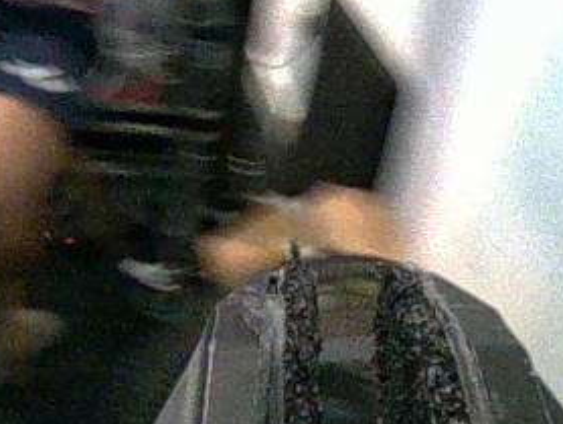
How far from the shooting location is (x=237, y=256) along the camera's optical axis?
1.096m

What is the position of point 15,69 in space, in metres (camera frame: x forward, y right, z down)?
(0.962, -0.315, -0.168)

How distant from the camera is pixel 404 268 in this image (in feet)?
0.344

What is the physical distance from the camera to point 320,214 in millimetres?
1124

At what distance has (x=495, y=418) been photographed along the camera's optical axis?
0.075 meters

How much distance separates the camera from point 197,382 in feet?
0.257

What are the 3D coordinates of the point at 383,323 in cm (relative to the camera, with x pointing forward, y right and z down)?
(9.6, 1.2, 1.3)

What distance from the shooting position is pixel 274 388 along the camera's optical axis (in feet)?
0.253

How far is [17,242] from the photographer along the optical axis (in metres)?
0.948

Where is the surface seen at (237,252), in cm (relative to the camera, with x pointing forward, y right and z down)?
(110.1, -5.9, 5.3)

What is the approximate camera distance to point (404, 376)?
0.086m

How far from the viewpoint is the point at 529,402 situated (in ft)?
0.251
